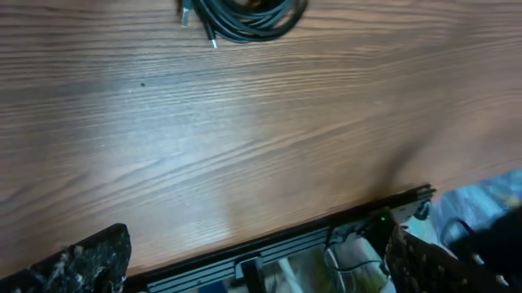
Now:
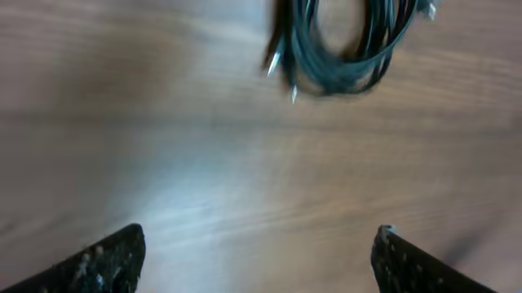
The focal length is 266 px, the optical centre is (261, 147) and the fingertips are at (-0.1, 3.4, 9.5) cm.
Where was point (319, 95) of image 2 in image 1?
[243, 39]
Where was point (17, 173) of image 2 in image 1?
out of view
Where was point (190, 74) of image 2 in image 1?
[102, 36]
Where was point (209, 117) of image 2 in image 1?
[137, 76]
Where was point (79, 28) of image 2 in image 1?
out of view
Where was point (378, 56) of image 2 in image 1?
[288, 0]
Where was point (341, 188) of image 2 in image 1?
[285, 122]
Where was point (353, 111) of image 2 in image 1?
[283, 49]
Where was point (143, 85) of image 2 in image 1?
[56, 54]
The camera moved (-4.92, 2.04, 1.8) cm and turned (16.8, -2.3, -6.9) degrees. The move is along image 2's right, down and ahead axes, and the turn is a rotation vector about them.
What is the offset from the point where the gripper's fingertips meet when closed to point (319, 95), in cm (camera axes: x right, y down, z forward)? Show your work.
In image 1: (243, 39)
Lens distortion: small
Corrected for the turn = (243, 39) rotated by (-16.8, 2.3, 6.9) degrees = (262, 122)
Disparity in x = 262 - 319 = -57 px
Pixels from centre = 262 - 261 = 1 px
Depth = (focal length × move right - pixels from centre × move ahead) / disparity = (266 × (-4.92) - 1 × 1.8) / (-57) = (-1308.72 - 1.8) / (-57) = -1310.52 / (-57) = 23.0 cm
Right of the camera = (x - centre x) × depth / focal length = (319 - 261) × 23.0 / 266 = 5.0 cm
Down from the camera = (y - centre y) × depth / focal length = (95 - 147) × 23.0 / 266 = -4.5 cm
From the fingertips = (right, down, depth) - fingertips = (5.0, -4.5, 23.0) - (-0.1, 3.4, 9.5) = (5.1, -7.9, 13.5) cm
If I closed now, would that point be between the fingertips? no
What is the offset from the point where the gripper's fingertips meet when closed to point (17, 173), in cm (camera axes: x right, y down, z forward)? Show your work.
In image 1: out of view, so can't triangulate
Estimated depth ≈ 19.8 cm
Right of the camera ≈ -18.5 cm
Down from the camera ≈ 2.0 cm
From the fingertips = (right, down, depth) - fingertips = (-18.5, 2.0, 19.8) - (-0.1, 3.4, 9.5) = (-18.4, -1.4, 10.3) cm
If I closed now, would that point be between the fingertips? no
